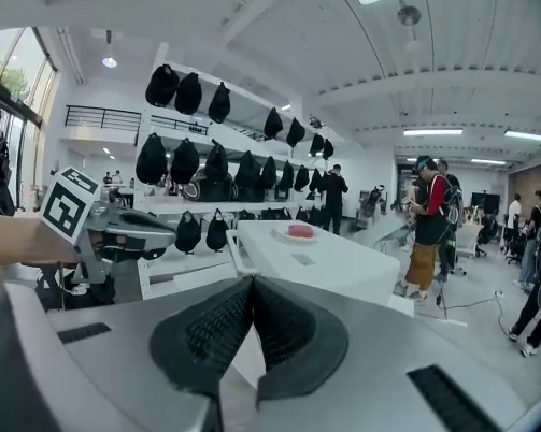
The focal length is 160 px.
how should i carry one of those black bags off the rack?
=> lift it by its top strap
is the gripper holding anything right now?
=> no, there's nothing between its black fingers.
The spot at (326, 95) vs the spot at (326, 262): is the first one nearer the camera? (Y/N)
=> N
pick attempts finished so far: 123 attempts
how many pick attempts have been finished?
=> 123 attempts
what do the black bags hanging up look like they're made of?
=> some kind of fabric
